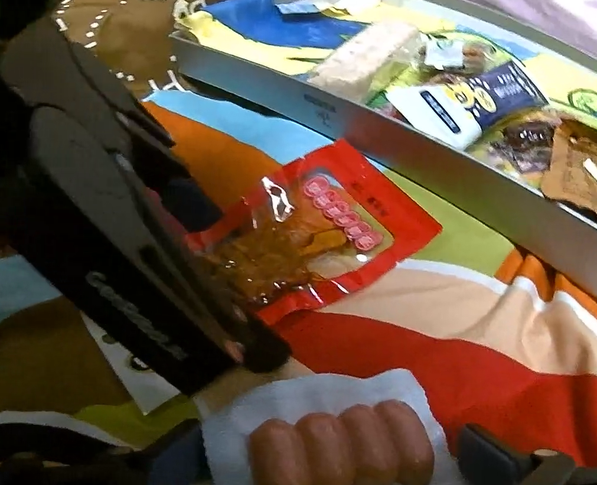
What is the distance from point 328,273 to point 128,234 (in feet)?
0.347

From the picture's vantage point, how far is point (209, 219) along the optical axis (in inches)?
8.12

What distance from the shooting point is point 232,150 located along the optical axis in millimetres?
250

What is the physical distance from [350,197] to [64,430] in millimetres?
158

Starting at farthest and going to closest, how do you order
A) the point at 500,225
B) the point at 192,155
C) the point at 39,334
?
the point at 192,155, the point at 500,225, the point at 39,334

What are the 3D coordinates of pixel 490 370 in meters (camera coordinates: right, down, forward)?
(0.078, 0.050, 0.161)

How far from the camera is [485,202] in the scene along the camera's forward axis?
18.9 centimetres

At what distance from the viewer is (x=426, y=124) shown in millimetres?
199

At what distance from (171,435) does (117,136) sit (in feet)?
0.334

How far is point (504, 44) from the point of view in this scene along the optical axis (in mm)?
343

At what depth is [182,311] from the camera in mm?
111

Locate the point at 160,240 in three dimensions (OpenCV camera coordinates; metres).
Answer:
(-0.041, -0.002, 0.126)

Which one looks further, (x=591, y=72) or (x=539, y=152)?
(x=591, y=72)

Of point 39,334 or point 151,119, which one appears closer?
point 39,334

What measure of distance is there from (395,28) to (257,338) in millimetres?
259

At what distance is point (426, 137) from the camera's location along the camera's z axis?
190mm

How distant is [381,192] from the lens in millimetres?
210

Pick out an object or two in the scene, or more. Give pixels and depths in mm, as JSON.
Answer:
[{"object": "pink-clothed person", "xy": [594, 2], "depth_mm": 308}]
